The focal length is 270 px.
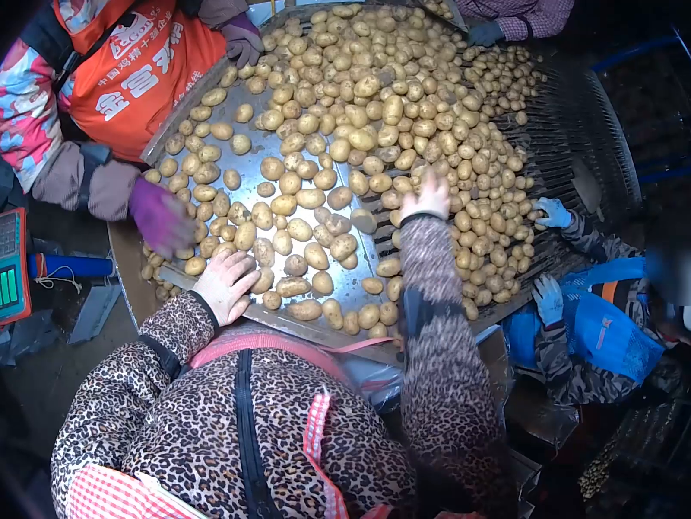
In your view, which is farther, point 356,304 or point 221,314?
point 356,304

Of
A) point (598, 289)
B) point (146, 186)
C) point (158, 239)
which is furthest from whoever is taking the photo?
point (598, 289)

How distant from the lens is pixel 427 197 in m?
0.428

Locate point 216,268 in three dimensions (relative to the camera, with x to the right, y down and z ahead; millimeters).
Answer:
(-226, 15, 428)

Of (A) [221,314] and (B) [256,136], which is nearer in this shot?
(A) [221,314]

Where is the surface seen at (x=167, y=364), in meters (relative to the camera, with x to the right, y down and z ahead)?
(-0.264, 0.152, 0.304)

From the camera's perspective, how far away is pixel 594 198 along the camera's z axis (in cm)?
72.2

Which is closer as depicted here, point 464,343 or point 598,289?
point 464,343

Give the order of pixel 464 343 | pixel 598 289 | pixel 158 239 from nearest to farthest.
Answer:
1. pixel 464 343
2. pixel 158 239
3. pixel 598 289

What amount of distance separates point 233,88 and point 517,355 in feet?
3.862

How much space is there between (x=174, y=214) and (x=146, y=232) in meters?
0.068

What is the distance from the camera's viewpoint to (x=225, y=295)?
41.7cm

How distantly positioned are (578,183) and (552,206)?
36.4cm

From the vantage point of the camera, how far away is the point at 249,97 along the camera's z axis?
0.509 meters

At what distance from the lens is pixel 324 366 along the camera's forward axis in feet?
1.387

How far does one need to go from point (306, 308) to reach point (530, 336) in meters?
0.766

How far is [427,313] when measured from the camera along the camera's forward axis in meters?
0.351

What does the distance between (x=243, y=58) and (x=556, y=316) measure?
1.012 m

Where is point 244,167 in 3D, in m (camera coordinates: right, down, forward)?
(-0.215, -0.193, 0.513)

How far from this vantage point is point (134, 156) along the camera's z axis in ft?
1.356

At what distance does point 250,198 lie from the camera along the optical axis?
51.8 centimetres

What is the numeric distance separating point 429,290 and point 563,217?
0.567 m

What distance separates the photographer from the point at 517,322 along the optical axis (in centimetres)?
72.2
